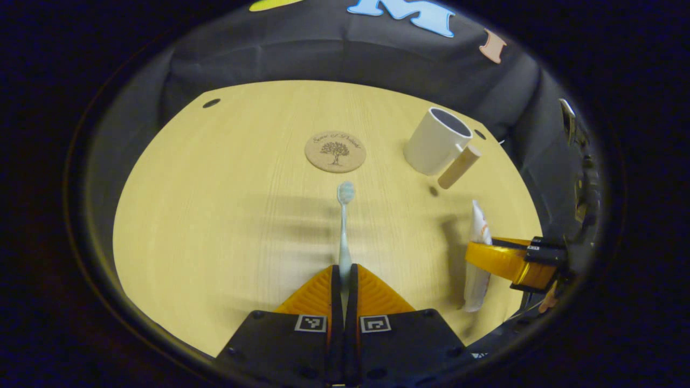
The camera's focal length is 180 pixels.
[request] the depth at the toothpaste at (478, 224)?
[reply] Approximately 16.2 centimeters.
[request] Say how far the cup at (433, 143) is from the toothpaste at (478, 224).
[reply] I get 14.5 centimeters.
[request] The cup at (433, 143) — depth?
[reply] Its depth is about 22.1 centimeters.
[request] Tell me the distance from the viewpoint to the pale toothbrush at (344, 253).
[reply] The pale toothbrush at (344, 253) sits about 14.4 centimeters away.
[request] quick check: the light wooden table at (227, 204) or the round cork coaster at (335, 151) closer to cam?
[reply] The light wooden table, I think.
